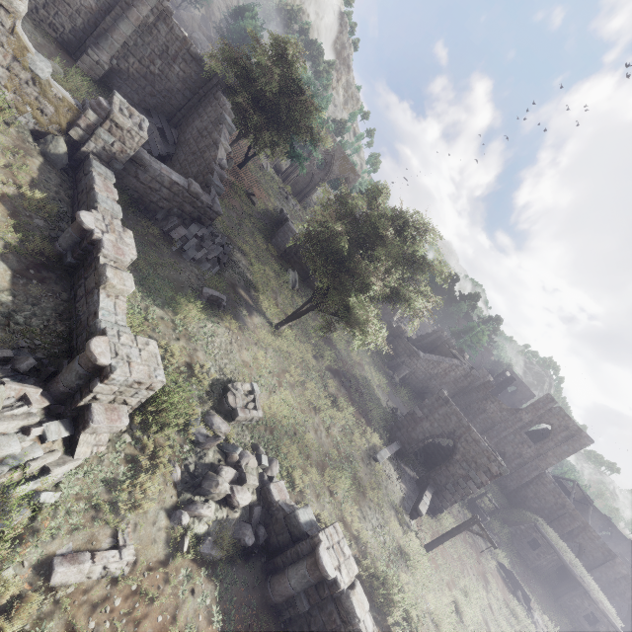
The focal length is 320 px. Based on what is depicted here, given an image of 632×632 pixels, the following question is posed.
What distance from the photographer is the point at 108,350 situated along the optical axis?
6.66 metres

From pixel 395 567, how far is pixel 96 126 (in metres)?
20.3

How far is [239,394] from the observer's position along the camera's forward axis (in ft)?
37.5

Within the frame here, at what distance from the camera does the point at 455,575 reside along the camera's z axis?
18.2 meters

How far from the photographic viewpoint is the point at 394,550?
43.8 feet

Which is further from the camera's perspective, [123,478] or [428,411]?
[428,411]

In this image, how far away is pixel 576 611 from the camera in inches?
993

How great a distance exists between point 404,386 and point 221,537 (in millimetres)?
31685

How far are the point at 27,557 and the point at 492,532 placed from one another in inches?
1290

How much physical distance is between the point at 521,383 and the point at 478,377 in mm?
26788

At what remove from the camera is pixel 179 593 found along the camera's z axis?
21.8ft

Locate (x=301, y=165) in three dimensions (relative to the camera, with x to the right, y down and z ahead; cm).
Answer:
(-145, -1520, 3189)

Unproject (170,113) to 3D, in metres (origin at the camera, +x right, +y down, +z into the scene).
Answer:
(-9.23, -12.85, 20.02)

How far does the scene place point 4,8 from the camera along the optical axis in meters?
8.70

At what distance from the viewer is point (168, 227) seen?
14695mm

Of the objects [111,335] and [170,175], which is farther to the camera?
[170,175]

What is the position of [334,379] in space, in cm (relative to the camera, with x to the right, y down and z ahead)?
(117, 409, 2031)

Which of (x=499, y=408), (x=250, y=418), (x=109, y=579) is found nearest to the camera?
(x=109, y=579)

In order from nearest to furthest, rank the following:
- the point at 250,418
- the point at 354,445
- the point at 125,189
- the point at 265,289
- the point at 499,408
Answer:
the point at 250,418 → the point at 125,189 → the point at 354,445 → the point at 265,289 → the point at 499,408

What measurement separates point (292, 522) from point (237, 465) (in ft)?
7.34

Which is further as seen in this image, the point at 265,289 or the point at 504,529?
the point at 504,529

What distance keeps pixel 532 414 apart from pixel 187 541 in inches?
1589

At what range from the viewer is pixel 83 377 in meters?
6.61
